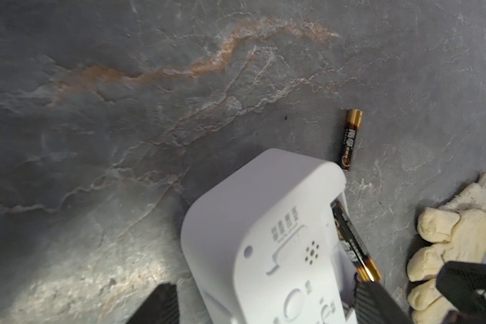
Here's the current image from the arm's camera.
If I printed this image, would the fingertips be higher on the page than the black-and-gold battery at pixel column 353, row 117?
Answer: No.
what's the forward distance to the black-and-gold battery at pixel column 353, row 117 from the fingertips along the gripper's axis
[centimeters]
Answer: About 14.1cm.
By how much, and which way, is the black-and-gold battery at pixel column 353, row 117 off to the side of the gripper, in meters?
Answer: 0.068m to the right.
